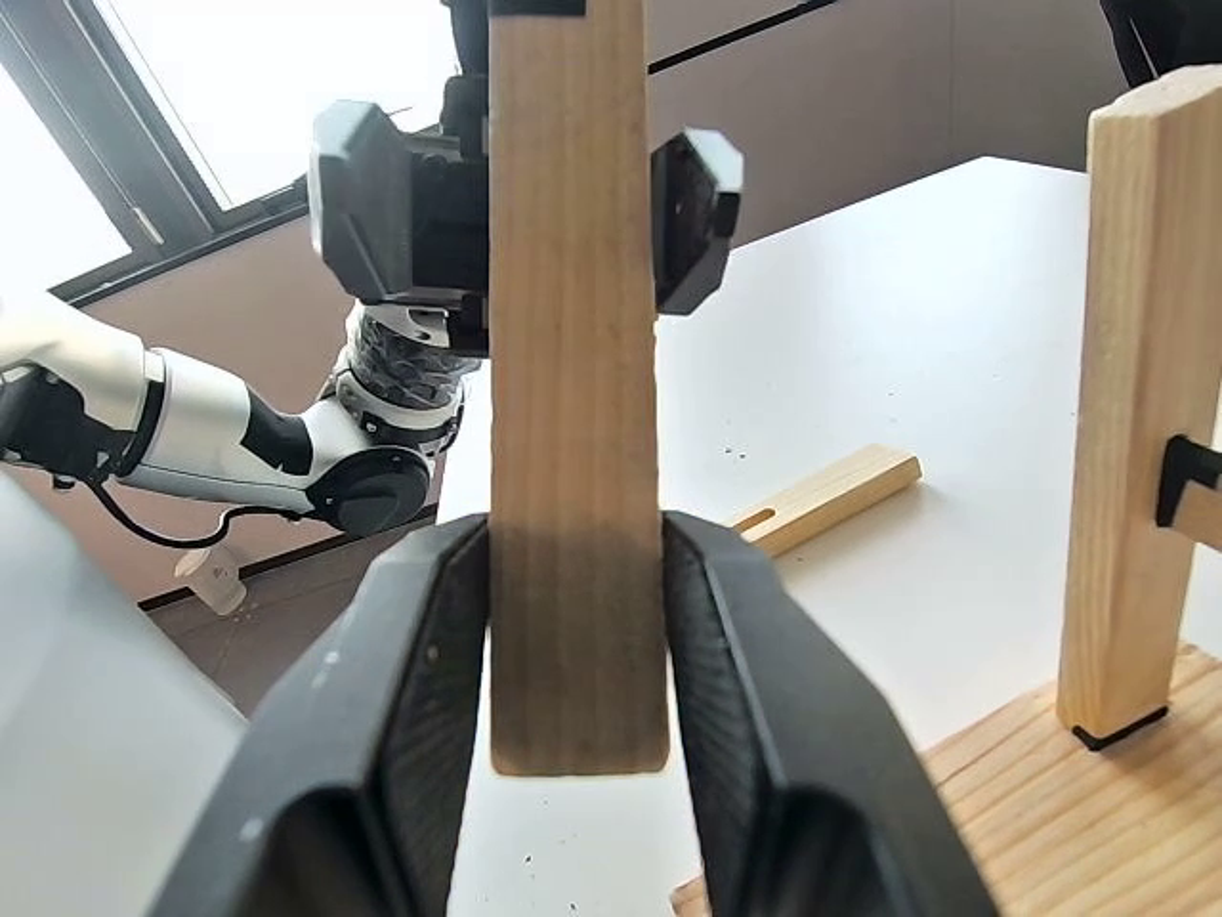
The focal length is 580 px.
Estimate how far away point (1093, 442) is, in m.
0.169
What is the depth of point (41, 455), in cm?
27.0
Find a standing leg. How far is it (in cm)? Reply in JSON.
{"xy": [1146, 384], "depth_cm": 15.5}
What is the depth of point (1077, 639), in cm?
19.5
